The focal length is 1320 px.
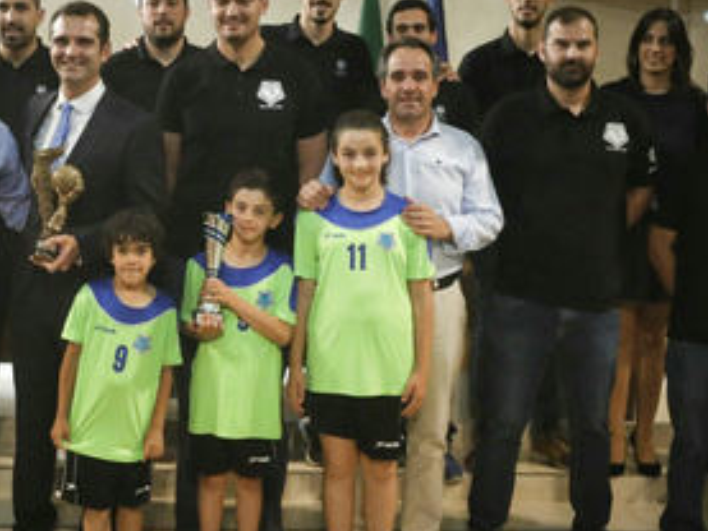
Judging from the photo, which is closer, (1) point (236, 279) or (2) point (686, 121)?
(1) point (236, 279)

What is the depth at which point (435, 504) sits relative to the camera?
4.16 meters

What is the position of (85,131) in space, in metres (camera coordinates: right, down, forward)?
(-0.78, -0.39, 3.79)

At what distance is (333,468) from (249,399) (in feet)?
1.05

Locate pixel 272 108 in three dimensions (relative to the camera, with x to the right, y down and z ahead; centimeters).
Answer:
(-24, -46, 391)

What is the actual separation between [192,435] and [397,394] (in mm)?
598

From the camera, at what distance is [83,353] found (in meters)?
3.71

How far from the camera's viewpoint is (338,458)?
385cm

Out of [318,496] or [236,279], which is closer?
[236,279]

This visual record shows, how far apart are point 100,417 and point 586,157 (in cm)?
162

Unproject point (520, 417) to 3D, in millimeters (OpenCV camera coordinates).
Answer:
(490, 454, 4122)

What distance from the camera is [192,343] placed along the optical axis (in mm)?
3880

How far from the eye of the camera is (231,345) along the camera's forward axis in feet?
12.4

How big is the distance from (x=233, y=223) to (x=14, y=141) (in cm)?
74

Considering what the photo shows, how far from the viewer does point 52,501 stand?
4.08 metres

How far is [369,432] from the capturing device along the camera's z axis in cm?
381

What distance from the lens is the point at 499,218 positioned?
3960 mm

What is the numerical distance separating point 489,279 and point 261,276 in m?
0.84

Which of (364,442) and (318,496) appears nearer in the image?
(364,442)

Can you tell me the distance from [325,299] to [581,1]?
3729 mm

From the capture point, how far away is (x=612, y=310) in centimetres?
410
